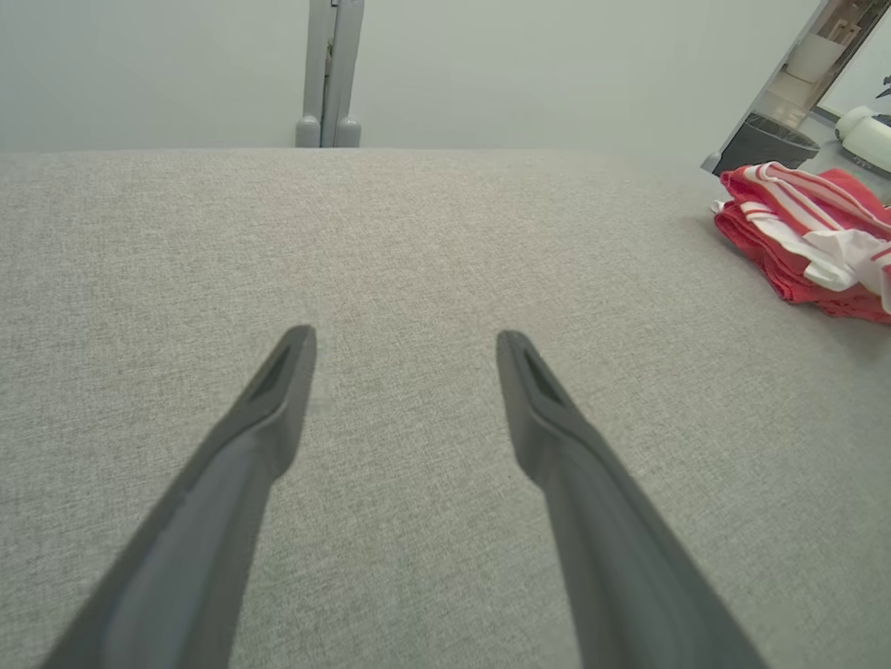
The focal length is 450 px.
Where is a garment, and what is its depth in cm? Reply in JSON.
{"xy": [847, 254], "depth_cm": 33.5}
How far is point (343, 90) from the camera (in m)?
0.716
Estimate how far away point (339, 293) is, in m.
0.251
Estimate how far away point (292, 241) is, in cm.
27.5
